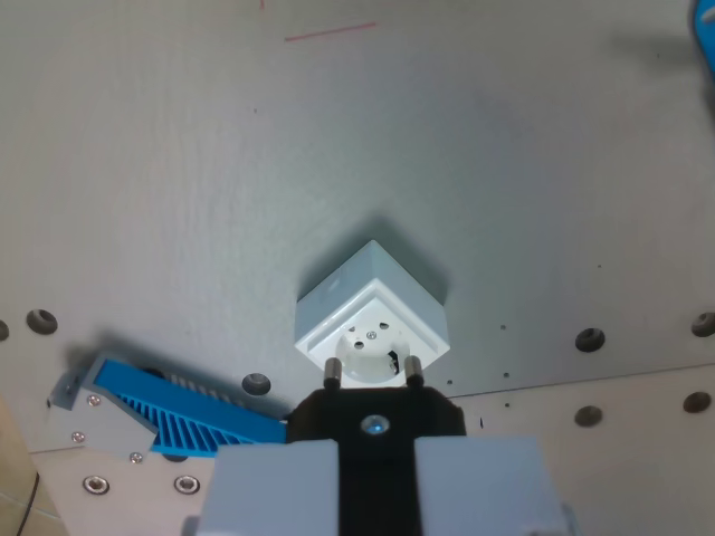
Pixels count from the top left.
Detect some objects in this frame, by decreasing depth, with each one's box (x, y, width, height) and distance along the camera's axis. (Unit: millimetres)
- blue object: [95, 360, 191, 97], 404 mm
- white power socket: [295, 240, 154, 147], 351 mm

